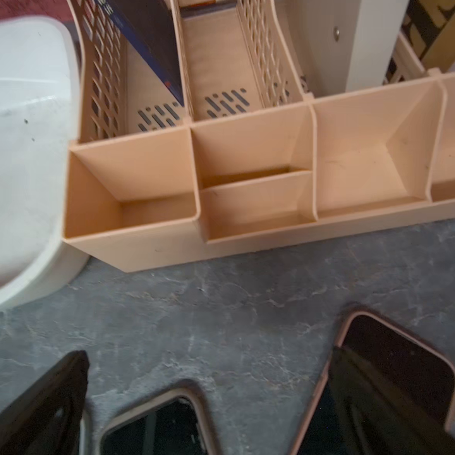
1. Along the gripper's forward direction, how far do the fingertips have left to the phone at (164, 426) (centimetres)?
Roughly 4.5 cm.
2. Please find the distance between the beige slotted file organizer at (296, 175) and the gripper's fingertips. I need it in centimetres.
approx 13.6 cm
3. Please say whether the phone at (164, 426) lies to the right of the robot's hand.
no
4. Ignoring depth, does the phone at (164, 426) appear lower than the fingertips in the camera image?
Yes.
